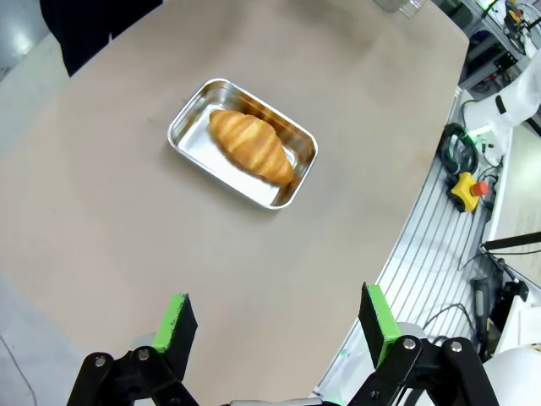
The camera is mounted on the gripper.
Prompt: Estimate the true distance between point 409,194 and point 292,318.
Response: That's roughly 30.9 centimeters.

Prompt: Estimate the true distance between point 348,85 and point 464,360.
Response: That's roughly 54.4 centimeters.

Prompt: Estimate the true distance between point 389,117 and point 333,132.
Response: That's roughly 14.2 centimeters.

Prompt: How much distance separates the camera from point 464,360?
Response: Point 464,360 sits about 8.2 centimeters away.

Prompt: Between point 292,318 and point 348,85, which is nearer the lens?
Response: The closer one is point 292,318.

